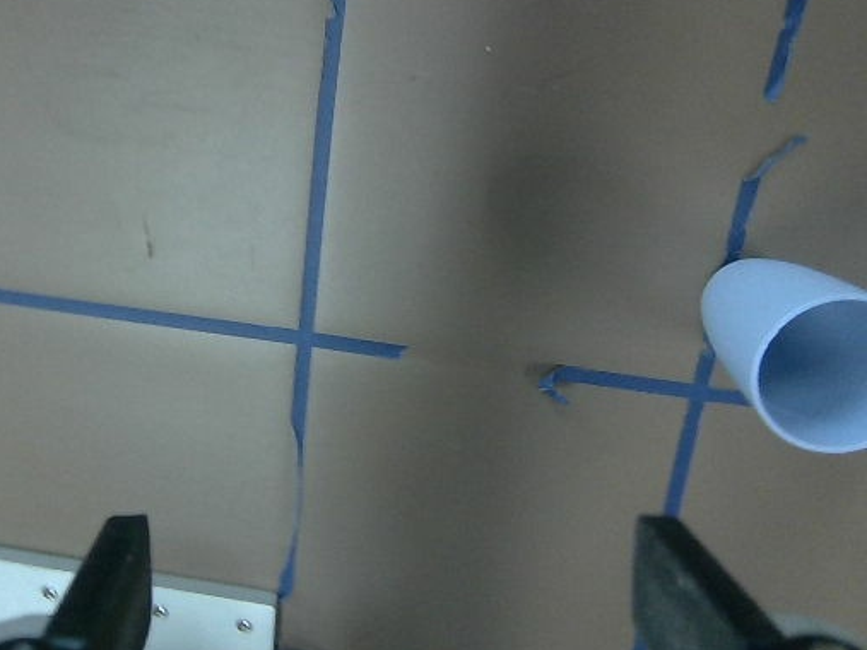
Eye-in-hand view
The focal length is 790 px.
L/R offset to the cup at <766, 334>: Right: 7.4 in
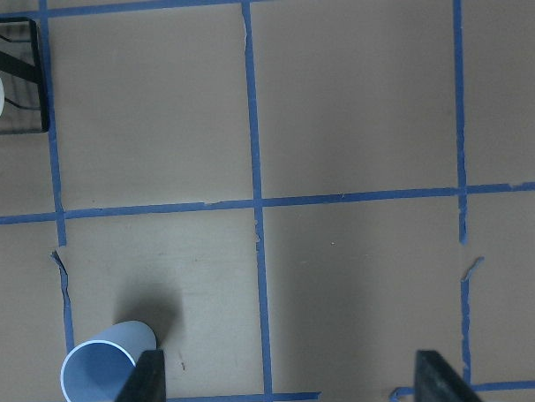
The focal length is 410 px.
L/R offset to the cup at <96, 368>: Left: 7.5 in
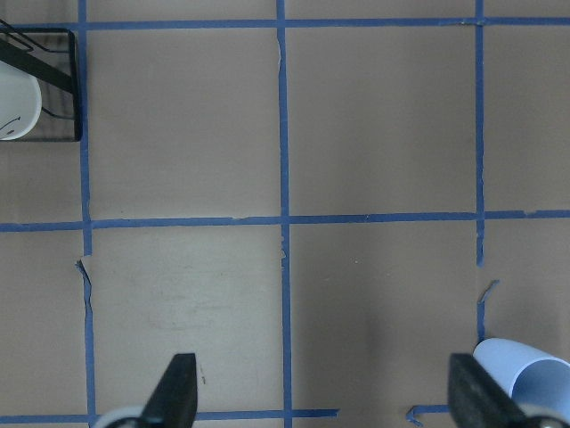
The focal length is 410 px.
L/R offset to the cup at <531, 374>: Right: 10.5 in
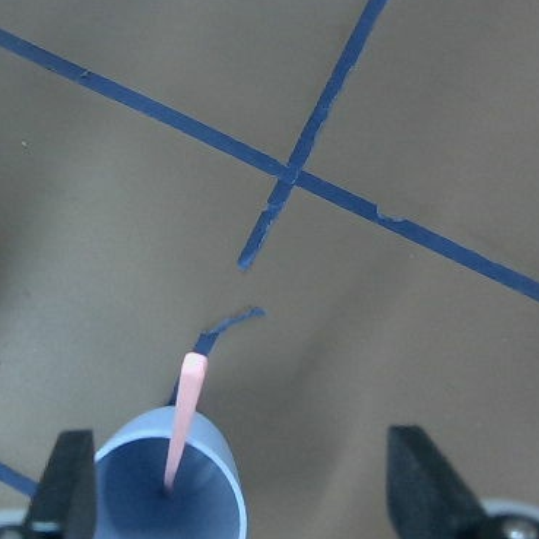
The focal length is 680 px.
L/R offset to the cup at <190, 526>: Left: 0.4 in
